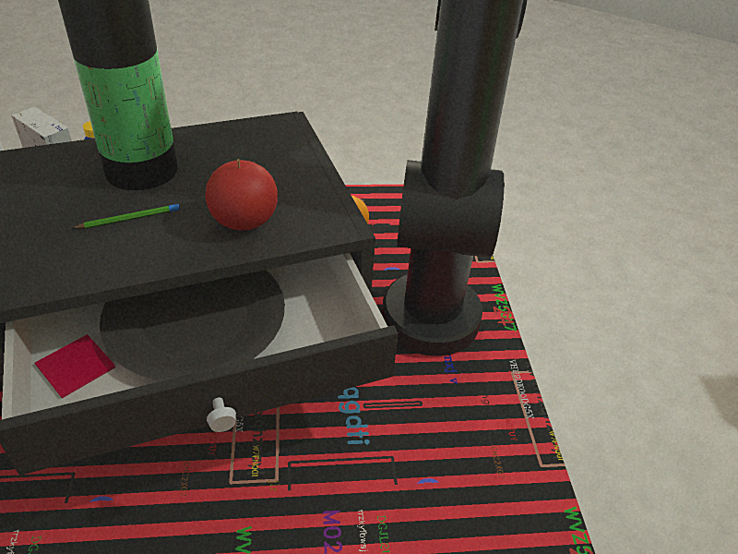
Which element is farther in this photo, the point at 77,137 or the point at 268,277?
the point at 77,137

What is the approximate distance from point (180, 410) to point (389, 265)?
462mm

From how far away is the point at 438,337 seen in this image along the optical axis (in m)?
0.859

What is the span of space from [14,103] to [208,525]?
239.3 centimetres

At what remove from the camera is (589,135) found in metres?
2.586

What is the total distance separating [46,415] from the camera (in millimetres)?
573

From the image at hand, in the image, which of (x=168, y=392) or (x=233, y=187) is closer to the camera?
(x=168, y=392)

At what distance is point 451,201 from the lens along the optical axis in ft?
2.434

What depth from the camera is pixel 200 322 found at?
751mm

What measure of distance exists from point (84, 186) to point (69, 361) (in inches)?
8.71

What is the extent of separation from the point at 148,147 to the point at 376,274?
0.385 meters

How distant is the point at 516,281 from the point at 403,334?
1142 mm

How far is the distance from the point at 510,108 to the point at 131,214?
7.343 ft

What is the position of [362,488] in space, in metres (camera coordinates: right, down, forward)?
(-0.008, 0.238, 0.733)

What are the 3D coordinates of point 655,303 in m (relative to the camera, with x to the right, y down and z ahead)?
(0.834, 0.077, 1.900)

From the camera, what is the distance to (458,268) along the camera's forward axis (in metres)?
0.812

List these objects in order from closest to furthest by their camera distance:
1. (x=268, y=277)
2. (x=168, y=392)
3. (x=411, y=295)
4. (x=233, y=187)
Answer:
(x=168, y=392) → (x=233, y=187) → (x=268, y=277) → (x=411, y=295)

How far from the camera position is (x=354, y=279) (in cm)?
74.4

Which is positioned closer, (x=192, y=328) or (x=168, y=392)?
(x=168, y=392)

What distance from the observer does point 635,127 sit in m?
2.648

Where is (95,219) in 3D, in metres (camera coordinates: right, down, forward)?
(-0.313, -0.066, 0.746)

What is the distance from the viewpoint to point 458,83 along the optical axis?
671 millimetres

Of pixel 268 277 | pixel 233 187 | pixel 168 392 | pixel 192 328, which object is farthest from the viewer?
pixel 268 277
